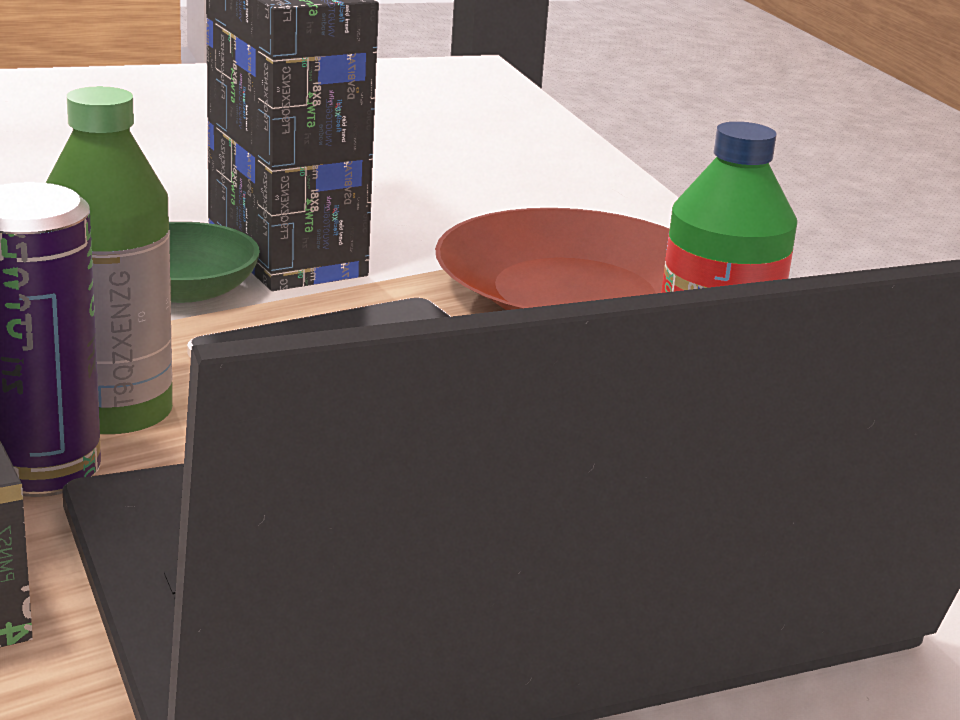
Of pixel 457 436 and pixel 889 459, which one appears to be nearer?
pixel 457 436

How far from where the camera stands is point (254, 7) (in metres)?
0.89

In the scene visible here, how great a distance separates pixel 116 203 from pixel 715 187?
0.962 feet

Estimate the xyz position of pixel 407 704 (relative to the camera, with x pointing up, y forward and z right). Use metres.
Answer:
(-0.119, 0.546, -0.025)

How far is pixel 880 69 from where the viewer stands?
197.83 inches

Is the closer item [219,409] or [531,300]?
[219,409]

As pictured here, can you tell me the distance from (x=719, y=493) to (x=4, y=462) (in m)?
0.27

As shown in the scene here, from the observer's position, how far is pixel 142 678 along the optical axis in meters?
0.58

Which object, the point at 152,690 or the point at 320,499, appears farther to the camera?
the point at 152,690

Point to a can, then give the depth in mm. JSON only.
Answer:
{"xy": [47, 337], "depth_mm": 680}

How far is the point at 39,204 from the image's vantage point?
674 millimetres

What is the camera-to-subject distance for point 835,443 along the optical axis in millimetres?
536

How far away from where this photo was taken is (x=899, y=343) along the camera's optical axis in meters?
0.51

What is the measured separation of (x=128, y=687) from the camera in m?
0.59

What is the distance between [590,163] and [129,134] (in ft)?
1.71

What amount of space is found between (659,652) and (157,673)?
186mm

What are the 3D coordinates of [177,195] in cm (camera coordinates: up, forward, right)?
(11.2, 107.4, -20.5)

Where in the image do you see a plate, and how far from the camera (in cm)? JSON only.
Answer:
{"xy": [554, 256], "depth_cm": 100.7}

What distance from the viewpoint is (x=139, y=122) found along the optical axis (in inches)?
47.65
